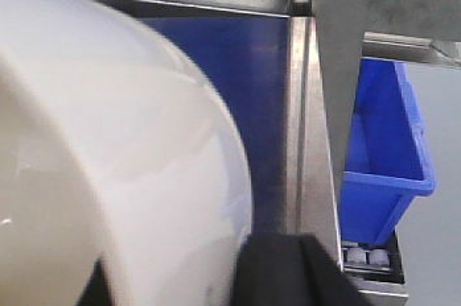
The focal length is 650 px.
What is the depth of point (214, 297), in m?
0.098
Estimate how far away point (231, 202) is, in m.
0.111
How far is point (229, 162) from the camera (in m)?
0.113
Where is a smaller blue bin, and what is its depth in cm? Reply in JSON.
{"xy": [383, 127], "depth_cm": 109.7}
